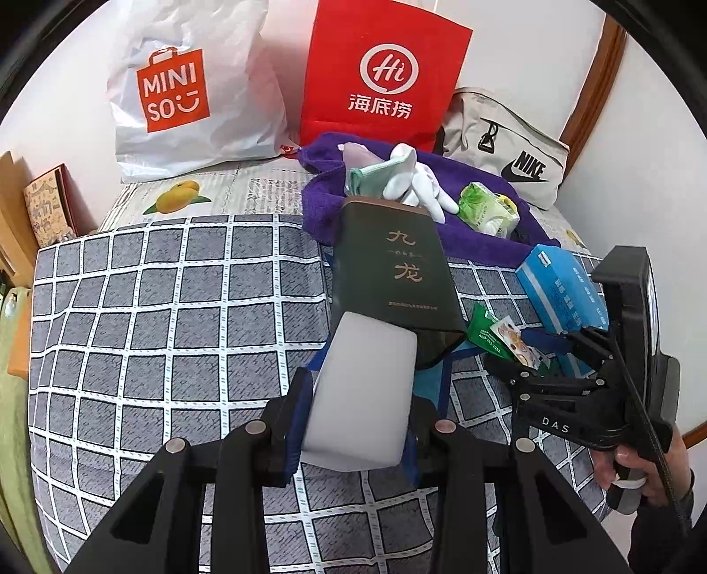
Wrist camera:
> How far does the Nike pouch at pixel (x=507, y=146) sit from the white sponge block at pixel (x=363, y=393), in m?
roughly 0.509 m
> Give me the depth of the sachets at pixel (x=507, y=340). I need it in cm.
Depth: 22.3 cm.
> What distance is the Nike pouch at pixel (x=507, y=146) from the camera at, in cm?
Approximately 36.7 cm.
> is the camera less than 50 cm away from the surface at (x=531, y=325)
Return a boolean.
True
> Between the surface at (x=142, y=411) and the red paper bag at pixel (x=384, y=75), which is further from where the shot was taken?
The red paper bag at pixel (x=384, y=75), by depth.
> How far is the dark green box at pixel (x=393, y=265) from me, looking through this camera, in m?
That's 0.168 m.
